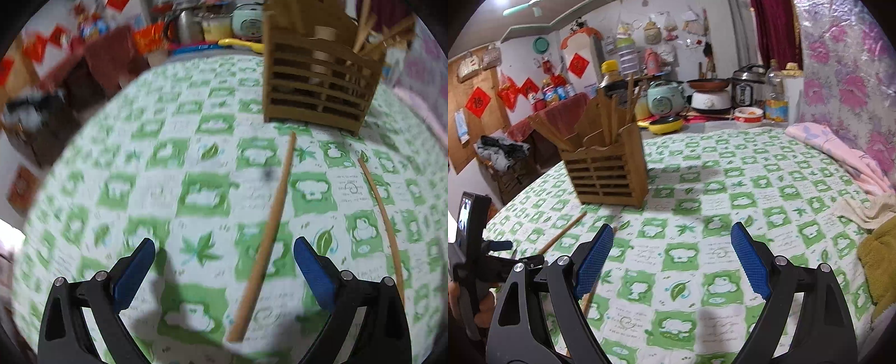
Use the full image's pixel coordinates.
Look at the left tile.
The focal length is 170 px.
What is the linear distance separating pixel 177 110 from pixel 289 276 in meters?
0.240

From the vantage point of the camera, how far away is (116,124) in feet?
0.766

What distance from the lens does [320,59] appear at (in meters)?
0.128

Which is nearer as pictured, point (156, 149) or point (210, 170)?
point (210, 170)

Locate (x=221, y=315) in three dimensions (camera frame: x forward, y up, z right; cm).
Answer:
(8.7, -8.5, -0.2)

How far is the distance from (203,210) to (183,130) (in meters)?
0.110

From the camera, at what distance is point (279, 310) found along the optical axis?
3.41 inches

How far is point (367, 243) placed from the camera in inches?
4.15

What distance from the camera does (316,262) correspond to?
7.7cm

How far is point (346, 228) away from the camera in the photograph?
11.7 centimetres

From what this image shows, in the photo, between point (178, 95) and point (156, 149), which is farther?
point (178, 95)

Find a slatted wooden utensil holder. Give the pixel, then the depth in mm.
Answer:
[320,86], 153 mm

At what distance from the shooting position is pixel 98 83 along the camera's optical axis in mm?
1039

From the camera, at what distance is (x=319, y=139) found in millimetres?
182

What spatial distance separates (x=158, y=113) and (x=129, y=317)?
0.831 ft

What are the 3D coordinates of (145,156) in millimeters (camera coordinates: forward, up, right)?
(177, 29, -87)

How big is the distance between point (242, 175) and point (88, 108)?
91.93 inches

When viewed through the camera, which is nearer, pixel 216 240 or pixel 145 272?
pixel 145 272
